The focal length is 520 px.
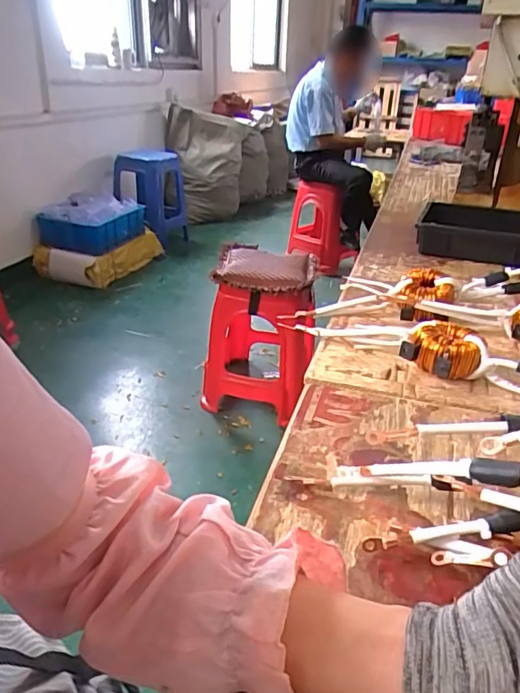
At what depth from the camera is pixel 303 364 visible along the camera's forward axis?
1585 millimetres

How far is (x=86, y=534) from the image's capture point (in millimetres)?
290

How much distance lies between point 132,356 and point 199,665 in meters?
1.812

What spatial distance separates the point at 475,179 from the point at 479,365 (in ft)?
2.712

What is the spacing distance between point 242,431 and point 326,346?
1.009 meters

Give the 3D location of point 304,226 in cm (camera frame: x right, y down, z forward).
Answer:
(24.0, -64.1, 276.5)

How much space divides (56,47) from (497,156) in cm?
214.1

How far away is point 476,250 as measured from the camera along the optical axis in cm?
94.6

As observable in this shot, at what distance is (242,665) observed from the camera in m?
0.264

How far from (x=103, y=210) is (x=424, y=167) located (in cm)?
153.2

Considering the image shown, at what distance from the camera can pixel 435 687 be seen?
8.84 inches

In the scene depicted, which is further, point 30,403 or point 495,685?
point 30,403

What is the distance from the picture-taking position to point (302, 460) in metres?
0.468

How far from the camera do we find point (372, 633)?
0.838 ft

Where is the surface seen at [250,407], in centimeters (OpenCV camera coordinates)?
(-3.0, 19.2, 163.3)

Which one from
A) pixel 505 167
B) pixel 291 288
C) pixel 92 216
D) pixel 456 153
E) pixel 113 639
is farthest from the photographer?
pixel 92 216

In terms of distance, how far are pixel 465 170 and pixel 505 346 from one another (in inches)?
27.48

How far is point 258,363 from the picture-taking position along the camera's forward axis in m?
1.963

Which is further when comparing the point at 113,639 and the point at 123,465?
the point at 123,465

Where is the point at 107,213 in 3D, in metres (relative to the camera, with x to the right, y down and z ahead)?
(-0.750, -0.652, 2.536)

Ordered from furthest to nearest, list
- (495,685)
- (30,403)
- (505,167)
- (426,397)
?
(505,167) > (426,397) > (30,403) > (495,685)

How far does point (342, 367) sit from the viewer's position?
613 mm

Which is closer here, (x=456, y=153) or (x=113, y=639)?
(x=113, y=639)
